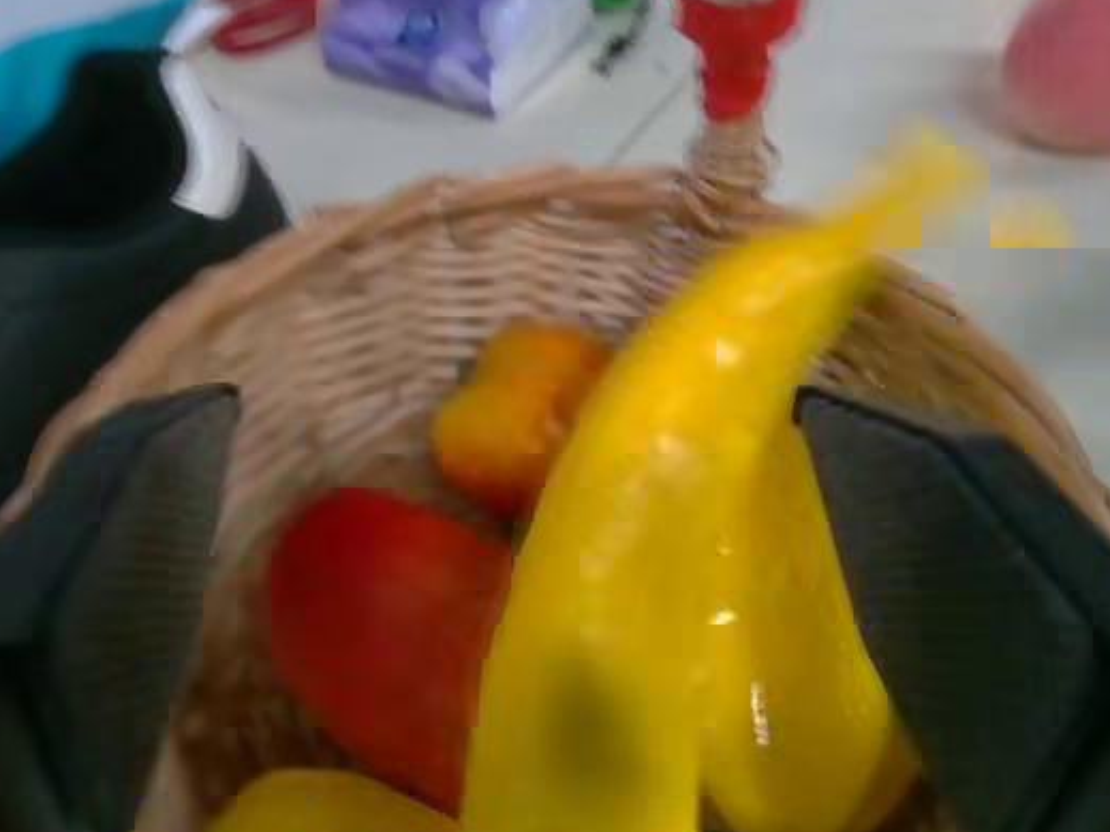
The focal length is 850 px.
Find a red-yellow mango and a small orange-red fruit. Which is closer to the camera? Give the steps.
Red-yellow mango: at (379, 619), depth: about 19.1 cm
Small orange-red fruit: at (514, 420), depth: about 22.8 cm
Comparison: 19.1 < 22.8
Closer to the camera: red-yellow mango
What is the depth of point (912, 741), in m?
0.08
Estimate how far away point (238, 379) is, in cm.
22.5
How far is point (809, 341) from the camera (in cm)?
16.2
